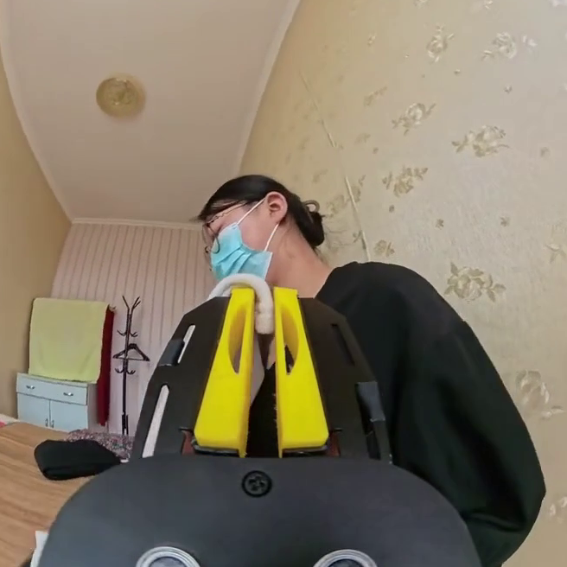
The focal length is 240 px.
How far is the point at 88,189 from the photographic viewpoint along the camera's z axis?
277.7 cm

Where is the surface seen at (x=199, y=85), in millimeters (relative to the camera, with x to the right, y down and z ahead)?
(-808, -2004, 1894)

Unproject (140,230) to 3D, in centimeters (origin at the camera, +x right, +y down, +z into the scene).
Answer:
(-247.9, -95.2, 376.7)

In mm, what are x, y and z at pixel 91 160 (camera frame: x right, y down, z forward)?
(-2486, -1660, 2355)

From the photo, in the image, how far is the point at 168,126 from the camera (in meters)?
2.278

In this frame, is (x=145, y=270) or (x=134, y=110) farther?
(x=145, y=270)

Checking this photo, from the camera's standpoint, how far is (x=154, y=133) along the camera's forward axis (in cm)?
231.2

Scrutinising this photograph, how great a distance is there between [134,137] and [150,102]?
0.546 metres

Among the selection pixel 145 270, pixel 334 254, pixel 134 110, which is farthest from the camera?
pixel 145 270

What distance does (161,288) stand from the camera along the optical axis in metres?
3.591

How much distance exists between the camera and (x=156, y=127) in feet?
7.368

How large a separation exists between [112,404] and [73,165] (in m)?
3.395

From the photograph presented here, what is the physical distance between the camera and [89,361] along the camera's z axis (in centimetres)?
250.6

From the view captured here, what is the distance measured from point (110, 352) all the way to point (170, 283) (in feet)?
4.735

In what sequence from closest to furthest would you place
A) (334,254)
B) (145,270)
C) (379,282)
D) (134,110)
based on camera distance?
1. (379,282)
2. (334,254)
3. (134,110)
4. (145,270)

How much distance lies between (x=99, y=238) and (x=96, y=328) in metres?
1.656

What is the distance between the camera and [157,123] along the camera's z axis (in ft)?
7.210

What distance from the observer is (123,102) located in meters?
1.822

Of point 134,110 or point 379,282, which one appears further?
point 134,110

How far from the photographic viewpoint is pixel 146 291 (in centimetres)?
347.9

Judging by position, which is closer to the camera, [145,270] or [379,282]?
[379,282]

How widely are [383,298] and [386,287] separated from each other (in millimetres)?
18

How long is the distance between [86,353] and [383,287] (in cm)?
364.0
